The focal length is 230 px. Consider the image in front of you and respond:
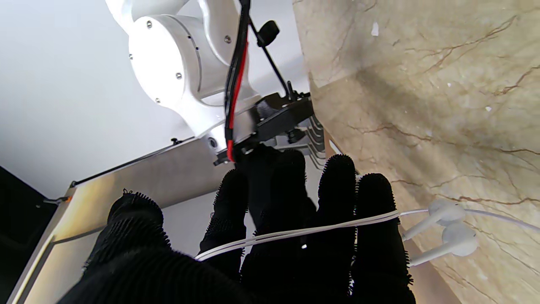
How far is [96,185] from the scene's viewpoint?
1019 mm

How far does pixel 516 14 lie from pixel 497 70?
44 mm

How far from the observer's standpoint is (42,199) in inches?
77.60

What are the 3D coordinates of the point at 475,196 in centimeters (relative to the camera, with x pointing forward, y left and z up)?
(27.5, -25.6, -4.4)

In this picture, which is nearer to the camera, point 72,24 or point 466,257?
point 466,257

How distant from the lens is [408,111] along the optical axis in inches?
13.50

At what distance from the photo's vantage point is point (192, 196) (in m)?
0.827

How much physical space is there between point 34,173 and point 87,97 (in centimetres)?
91.1

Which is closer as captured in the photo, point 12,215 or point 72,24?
point 72,24

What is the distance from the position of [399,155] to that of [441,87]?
0.553 ft

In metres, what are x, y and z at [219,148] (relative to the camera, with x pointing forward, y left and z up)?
(0.220, 0.042, 0.011)

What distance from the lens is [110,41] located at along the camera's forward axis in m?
1.259

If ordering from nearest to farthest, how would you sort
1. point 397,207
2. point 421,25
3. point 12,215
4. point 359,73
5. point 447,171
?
point 421,25
point 447,171
point 359,73
point 397,207
point 12,215

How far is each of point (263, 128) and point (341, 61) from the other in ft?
1.276

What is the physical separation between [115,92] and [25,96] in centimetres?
52.9

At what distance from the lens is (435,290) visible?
0.436m

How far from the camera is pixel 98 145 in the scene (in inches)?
66.29

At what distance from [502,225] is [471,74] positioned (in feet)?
0.562

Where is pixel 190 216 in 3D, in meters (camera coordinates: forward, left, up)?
(0.759, 0.242, -0.185)

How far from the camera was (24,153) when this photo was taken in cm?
164.7

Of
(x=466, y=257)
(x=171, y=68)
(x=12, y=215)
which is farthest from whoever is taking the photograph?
(x=12, y=215)

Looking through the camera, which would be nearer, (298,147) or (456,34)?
(456,34)

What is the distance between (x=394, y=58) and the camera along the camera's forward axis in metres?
0.329
